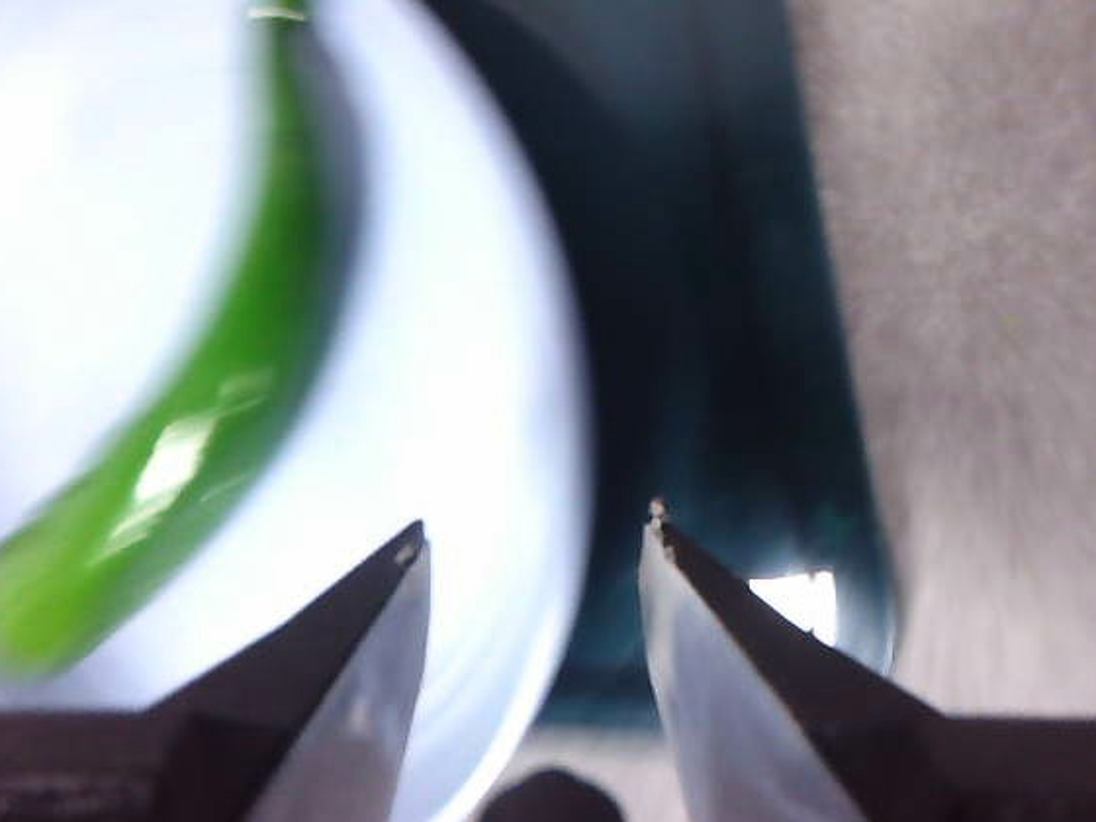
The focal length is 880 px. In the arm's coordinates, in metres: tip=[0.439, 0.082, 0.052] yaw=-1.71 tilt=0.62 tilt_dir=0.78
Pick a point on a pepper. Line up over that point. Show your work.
Pepper: at (59, 586)
Spot straight below the gripper: (586, 526)
Offset right in the image ≈ -0.113 m
Offset up in the image ≈ -0.022 m
Image right, in the arm's axes = (cos(yaw), sin(yaw)) = (cos(-1.71), sin(-1.71)) = (-0.139, -0.990)
Image up, in the arm's axes = (-sin(yaw), cos(yaw)) = (0.990, -0.139)
Move = offset right · image right + offset up · image up = -0.113 · (-0.139, -0.990) + (-0.022) · (0.990, -0.139) = (-0.006, 0.115) m
Target = tip + move = (0.439, 0.082) + (-0.006, 0.115) = (0.433, 0.197) m
Distance to move = √((-0.006)² + 0.115²) = 0.115 m
Lined up before the move (within 0.02 m)? 0.115 ≥ 0.02, so no
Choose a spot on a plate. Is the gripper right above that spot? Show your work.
Plate: at (73, 53)
Spot straight below the gripper: (586, 526)
Offset right in the image ≈ -0.127 m
Offset up in the image ≈ 0.095 m
Image right, in the arm's axes = (cos(yaw), sin(yaw)) = (cos(-1.71), sin(-1.71)) = (-0.139, -0.990)
Image up, in the arm's axes = (-sin(yaw), cos(yaw)) = (0.990, -0.139)
Move = offset right · image right + offset up · image up = -0.127 · (-0.139, -0.990) + 0.095 · (0.990, -0.139) = (0.112, 0.113) m
Target = tip + move = (0.439, 0.082) + (0.112, 0.113) = (0.551, 0.195) m
Distance to move = √(0.112² + 0.113²) = 0.159 m
Lined up (within 0.02 m)? 0.159 ≥ 0.02, so no
